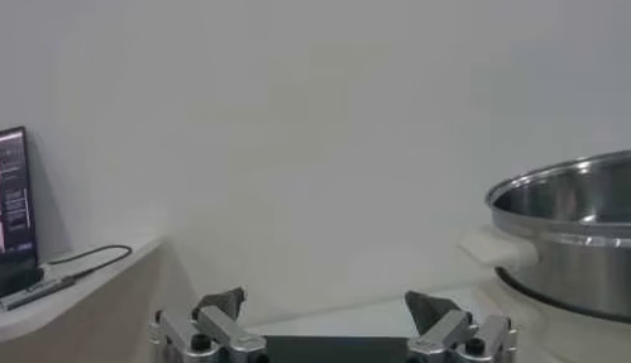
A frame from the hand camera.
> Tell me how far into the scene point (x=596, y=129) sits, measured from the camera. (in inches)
26.7 in, roughly.
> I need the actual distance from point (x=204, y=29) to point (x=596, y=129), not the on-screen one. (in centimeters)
Roughly 67.8 cm in a straight line.
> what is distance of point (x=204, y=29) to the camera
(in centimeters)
Close to 73.3 cm.
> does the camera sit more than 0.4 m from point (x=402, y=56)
yep
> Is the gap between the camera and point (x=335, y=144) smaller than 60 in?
yep
